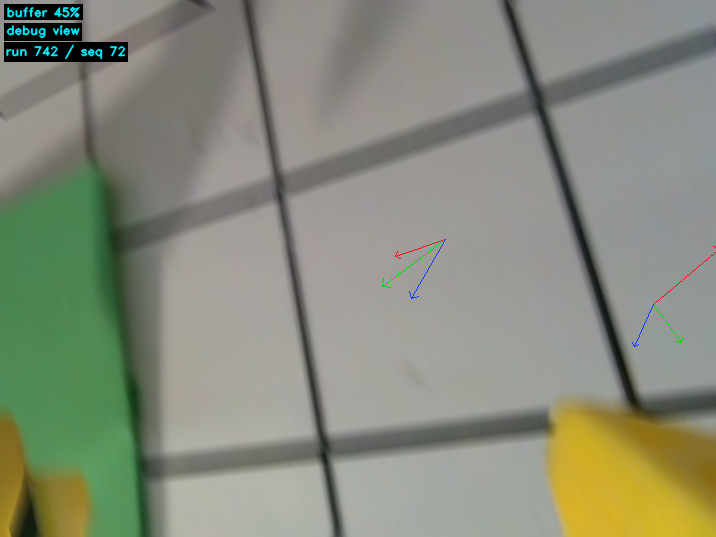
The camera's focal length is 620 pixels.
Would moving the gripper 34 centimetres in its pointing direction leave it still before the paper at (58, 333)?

nope

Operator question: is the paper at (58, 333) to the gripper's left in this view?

yep

